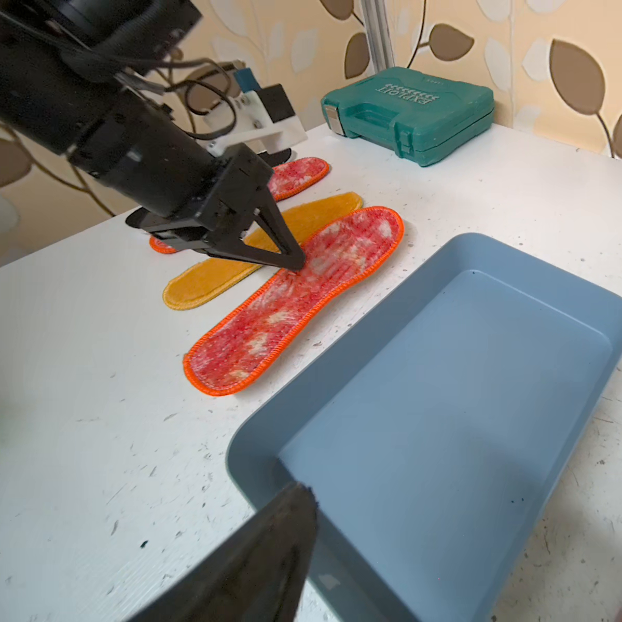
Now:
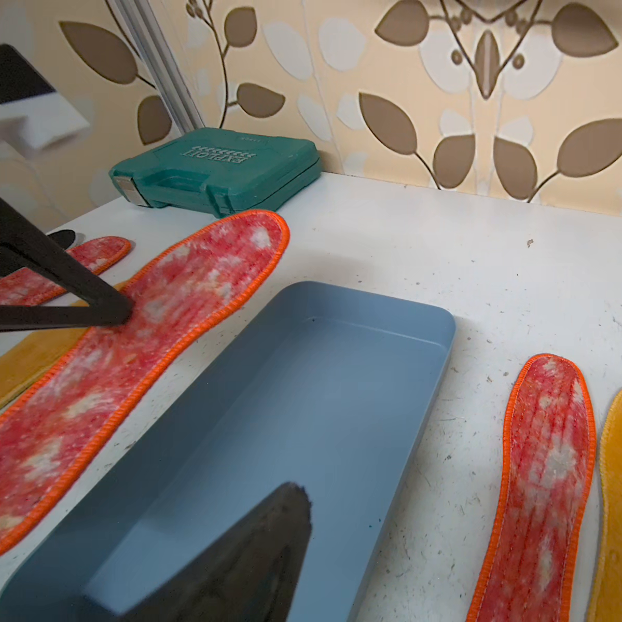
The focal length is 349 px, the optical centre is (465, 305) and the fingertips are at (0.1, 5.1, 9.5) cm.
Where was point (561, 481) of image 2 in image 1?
out of view
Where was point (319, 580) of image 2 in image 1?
[460, 534]
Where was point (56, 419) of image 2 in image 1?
[263, 322]
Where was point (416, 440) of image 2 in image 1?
[573, 432]
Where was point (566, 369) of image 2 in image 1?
out of view
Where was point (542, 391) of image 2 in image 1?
out of view
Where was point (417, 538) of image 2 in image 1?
[559, 535]
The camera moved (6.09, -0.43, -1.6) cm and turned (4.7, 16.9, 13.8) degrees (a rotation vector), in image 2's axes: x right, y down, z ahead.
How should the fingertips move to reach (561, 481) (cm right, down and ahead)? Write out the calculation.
Match in image 1: out of view, so can't triangulate
Estimated depth: about 26.2 cm
Right of the camera: about 7.2 cm
Down from the camera: about 12.3 cm
Offset = (right, down, depth) - fingertips = (7.2, 12.3, 26.2) - (0.1, 5.1, 9.5) = (7.1, 7.2, 16.7) cm
Between the fingers? no
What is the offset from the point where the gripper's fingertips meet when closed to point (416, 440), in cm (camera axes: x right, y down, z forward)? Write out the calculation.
Match in image 1: (573, 432)
Lens distortion: small
Without the rotation = (573, 432) rotated by (-4.7, -16.9, -13.8) degrees = (499, 440)
Disparity in x = 499 - 416 = 83 px
Pixels from centre = 499 - 465 = 34 px
Depth = (focal length * move right - pixels from centre * move ahead) / disparity = (349 * 6.09 - 34 * (-1.6)) / 83 = (2125.41 - (-54.4)) / 83 = 2179.81 / 83 = 26.3 cm
Right of the camera: about -3.7 cm
Down from the camera: about 9.5 cm
Offset = (right, down, depth) - fingertips = (-3.7, 9.5, 26.3) - (0.1, 5.1, 9.5) = (-3.8, 4.4, 16.8) cm
Between the fingers? no
